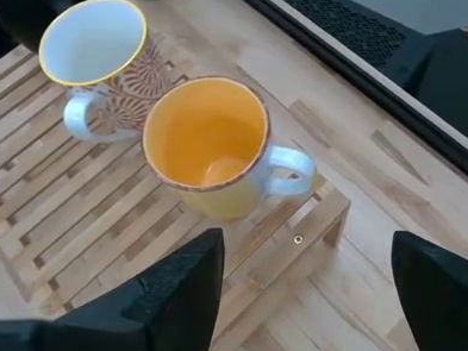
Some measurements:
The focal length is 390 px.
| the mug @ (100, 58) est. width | 7 cm |
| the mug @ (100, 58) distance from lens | 32 cm |
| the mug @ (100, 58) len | 11 cm |
